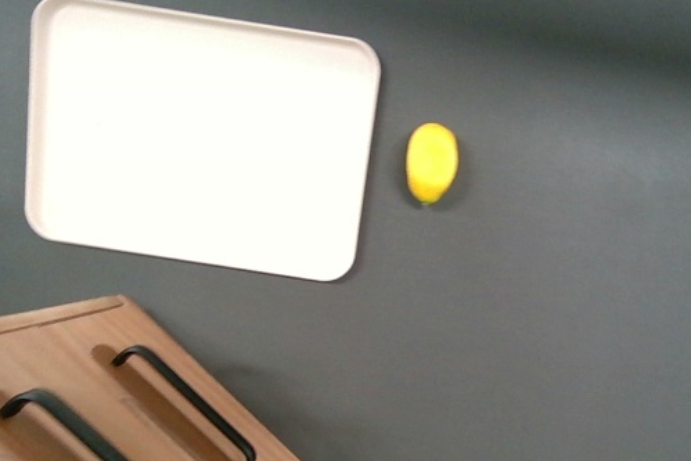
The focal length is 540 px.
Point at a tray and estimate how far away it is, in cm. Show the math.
Position in the image: (200, 139)
Endpoints: (29, 112), (367, 163)
Apparent size = √((367 − 29)² + (163 − 112)²) = 342 px
Physical size ≈ 38.6 cm
Depth = focal length × physical size ÷ apparent size = 540 × 38.6 ÷ 342 = 60.9 cm
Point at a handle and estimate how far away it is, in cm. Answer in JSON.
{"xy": [141, 350], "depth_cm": 51.9}
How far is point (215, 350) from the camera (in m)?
0.644
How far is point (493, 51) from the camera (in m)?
0.593
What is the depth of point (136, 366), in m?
0.540
